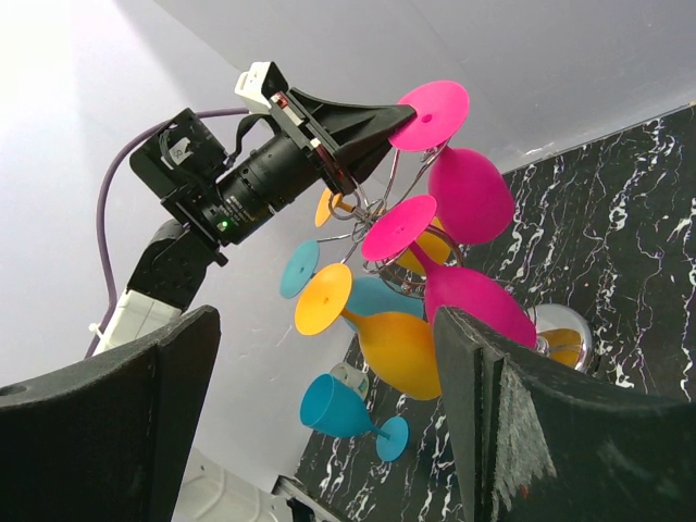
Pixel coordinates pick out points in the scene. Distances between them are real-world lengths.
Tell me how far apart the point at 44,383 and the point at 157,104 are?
2.998ft

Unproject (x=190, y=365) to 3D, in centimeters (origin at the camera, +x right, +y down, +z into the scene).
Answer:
(-4.5, 2.9, 12.1)

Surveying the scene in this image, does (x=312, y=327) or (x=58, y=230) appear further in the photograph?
(x=58, y=230)

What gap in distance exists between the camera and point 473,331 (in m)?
0.113

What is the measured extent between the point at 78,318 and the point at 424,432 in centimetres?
62.6

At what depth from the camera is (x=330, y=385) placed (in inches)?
26.23

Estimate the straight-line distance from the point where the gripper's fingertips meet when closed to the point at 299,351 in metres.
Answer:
0.837

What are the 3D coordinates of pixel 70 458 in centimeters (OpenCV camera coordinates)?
(-4.4, 3.1, 6.7)

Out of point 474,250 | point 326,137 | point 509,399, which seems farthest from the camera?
point 474,250

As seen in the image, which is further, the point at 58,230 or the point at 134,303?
the point at 58,230

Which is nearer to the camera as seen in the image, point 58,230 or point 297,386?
point 58,230

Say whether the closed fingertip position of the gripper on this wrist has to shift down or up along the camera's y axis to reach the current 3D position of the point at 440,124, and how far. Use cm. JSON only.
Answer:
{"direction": "up", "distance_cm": 13.2}

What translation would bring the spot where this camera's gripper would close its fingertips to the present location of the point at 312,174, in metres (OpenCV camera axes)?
(-0.025, -0.099, 0.240)

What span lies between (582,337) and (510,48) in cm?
46.6

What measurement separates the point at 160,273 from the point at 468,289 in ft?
0.883

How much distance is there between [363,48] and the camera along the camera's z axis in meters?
0.798

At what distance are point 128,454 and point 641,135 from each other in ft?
2.560

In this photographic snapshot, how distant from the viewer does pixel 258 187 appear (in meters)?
0.377

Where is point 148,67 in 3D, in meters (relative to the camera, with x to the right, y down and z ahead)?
(-0.405, -0.399, 0.857)

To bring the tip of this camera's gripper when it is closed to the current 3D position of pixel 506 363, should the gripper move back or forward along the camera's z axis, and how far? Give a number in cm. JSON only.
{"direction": "back", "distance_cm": 6.0}

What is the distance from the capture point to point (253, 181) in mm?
376

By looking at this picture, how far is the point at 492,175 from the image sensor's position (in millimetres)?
399

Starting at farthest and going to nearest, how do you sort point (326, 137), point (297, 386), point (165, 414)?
point (297, 386) > point (326, 137) > point (165, 414)

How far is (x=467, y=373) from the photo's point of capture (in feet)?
0.358

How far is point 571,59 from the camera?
2.137ft

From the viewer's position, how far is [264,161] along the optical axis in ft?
1.234

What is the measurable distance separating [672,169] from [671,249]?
5.27 inches
